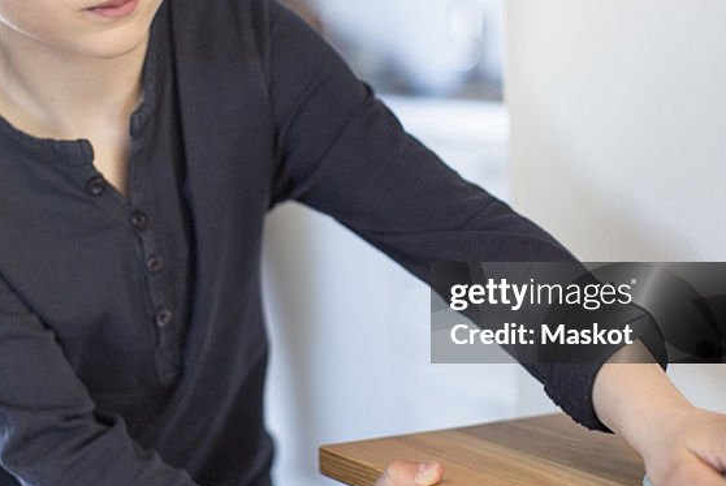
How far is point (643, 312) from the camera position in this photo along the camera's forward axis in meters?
0.89

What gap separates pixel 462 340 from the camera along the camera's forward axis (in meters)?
1.56

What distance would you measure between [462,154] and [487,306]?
1061 millimetres

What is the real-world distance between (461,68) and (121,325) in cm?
163

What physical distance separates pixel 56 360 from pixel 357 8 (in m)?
1.94

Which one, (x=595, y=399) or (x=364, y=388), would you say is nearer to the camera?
(x=595, y=399)

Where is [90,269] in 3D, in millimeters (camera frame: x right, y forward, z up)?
(-200, 1062, -19)

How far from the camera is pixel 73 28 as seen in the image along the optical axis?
0.95 metres

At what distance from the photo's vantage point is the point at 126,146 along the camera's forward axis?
3.62 feet

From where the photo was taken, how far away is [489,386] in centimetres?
194

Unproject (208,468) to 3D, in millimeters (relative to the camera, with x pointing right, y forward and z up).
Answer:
(-120, 1133, -174)

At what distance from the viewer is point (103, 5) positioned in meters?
0.94

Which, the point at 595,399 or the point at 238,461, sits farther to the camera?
the point at 238,461

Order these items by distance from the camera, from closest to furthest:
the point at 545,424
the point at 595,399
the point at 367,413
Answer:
the point at 595,399 < the point at 545,424 < the point at 367,413

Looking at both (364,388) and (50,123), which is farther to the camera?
(364,388)

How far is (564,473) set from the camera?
88cm

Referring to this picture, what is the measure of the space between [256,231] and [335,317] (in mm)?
1098

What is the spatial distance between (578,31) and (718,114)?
170 millimetres

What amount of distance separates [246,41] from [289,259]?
121 cm

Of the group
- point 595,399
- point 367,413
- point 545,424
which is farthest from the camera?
point 367,413

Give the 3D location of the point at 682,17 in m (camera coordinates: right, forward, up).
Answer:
(0.24, 1.07, 0.17)

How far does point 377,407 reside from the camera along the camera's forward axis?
7.12 feet

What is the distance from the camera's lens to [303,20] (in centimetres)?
115
